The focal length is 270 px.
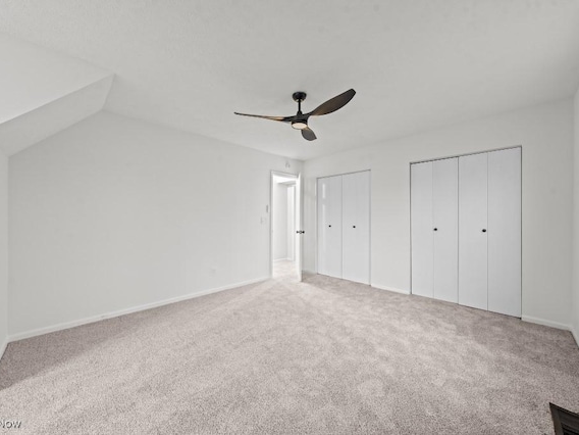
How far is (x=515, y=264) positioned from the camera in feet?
10.1

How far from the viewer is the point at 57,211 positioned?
2704mm

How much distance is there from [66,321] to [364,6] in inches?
148

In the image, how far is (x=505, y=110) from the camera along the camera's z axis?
304 cm

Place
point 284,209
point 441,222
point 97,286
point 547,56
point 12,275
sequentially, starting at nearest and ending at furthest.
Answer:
point 547,56 < point 12,275 < point 97,286 < point 441,222 < point 284,209

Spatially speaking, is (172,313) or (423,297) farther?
(423,297)

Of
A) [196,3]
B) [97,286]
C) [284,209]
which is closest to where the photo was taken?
[196,3]

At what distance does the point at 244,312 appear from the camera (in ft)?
10.6

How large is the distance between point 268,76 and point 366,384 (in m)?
2.52

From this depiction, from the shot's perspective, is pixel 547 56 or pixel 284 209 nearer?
pixel 547 56

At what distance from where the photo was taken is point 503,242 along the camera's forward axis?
3146mm

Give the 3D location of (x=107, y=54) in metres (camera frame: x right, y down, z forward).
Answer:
(-1.37, -1.22, 2.00)

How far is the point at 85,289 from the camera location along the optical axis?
113 inches

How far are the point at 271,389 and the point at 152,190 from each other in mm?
2739

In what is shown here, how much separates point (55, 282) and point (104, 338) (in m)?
0.79

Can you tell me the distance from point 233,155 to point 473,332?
3.87 metres

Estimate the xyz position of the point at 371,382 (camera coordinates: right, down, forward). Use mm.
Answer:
(579, 1163, 1875)

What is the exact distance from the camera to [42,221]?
2.62 m

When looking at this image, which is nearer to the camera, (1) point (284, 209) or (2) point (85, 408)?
(2) point (85, 408)

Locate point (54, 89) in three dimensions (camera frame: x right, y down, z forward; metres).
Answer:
(-1.74, -0.95, 1.97)

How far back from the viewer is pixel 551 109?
110 inches

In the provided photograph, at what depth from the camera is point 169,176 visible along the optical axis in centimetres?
357

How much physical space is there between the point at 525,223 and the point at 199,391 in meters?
3.64
